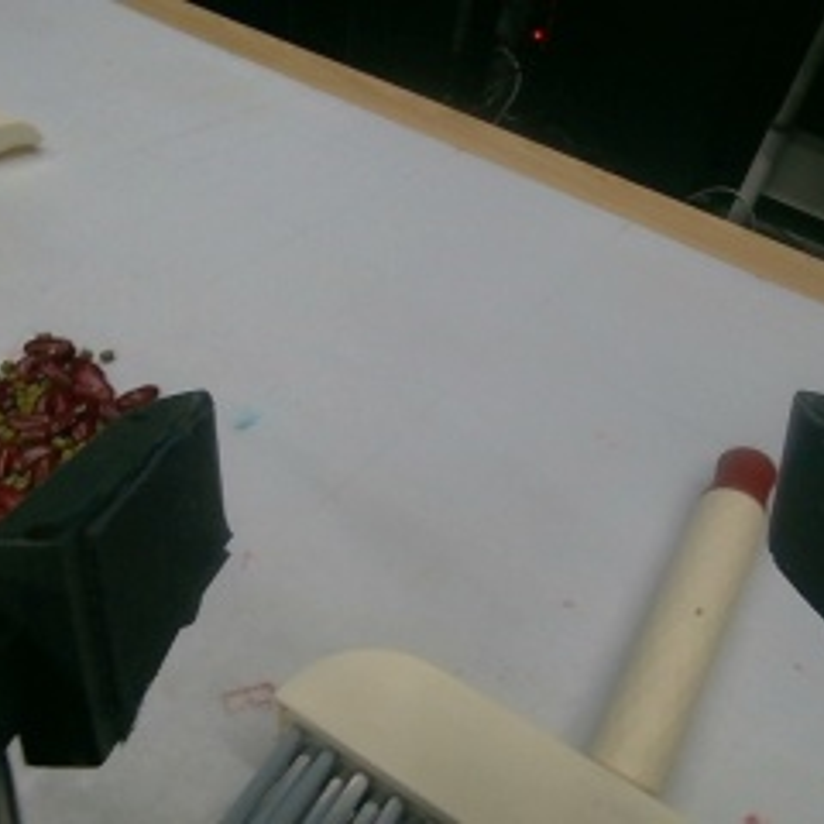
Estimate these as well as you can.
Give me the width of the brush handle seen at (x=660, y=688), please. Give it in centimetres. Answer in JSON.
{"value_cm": 2.2}
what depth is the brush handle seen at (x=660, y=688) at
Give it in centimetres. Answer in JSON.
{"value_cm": 21.4}
